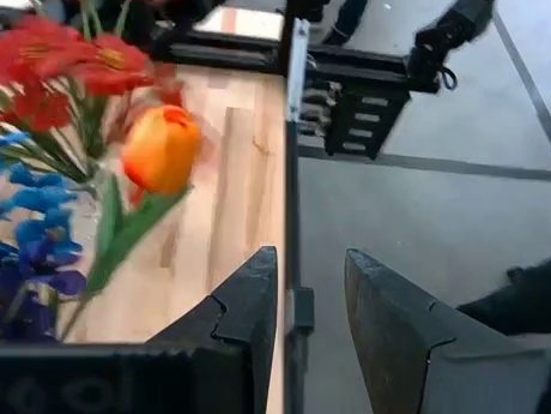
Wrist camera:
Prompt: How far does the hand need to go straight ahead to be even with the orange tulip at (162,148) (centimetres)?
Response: ~8.0 centimetres.

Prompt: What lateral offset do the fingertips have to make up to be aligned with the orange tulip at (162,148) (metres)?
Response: 0.065 metres left.

